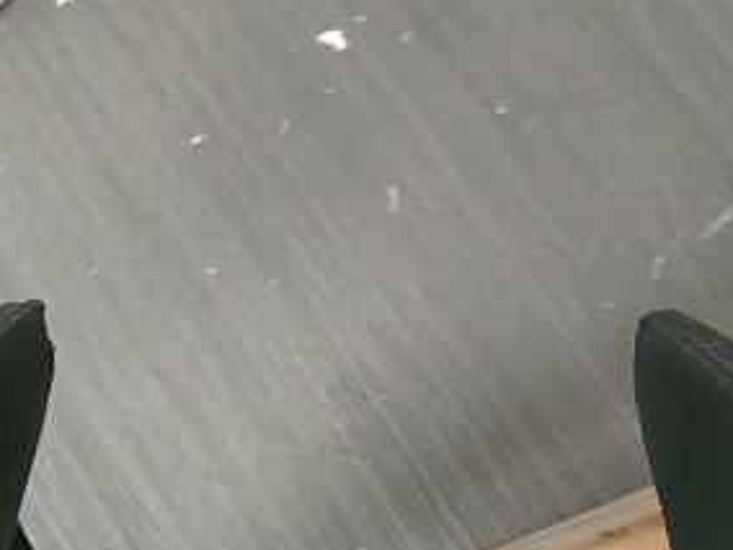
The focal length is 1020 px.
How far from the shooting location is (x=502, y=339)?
0.358 metres

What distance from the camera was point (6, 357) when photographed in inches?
5.24

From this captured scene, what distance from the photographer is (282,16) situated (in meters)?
0.378

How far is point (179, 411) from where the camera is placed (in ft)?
1.203

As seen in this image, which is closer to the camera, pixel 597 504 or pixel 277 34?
pixel 597 504

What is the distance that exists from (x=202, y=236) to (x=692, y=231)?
0.575ft

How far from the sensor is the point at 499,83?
36.7 centimetres

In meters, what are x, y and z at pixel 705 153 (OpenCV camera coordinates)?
(0.120, -0.043, 0.357)

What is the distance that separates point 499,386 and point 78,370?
15.2 cm

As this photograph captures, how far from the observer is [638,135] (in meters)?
0.360

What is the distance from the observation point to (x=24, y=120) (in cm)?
38.4

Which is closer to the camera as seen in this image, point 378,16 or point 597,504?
point 597,504

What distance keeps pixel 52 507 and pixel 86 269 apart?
0.086 meters

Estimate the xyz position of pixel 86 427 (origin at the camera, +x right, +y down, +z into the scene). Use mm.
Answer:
(-101, 55, 370)

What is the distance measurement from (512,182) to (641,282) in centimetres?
5.7

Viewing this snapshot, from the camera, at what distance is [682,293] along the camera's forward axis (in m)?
0.353

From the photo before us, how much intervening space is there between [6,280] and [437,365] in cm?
16.3

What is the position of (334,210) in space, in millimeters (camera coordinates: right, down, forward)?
(-12, -24, 369)

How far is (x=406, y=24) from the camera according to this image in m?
0.373

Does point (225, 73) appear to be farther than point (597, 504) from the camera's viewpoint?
Yes

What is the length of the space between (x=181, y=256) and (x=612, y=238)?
0.155 meters
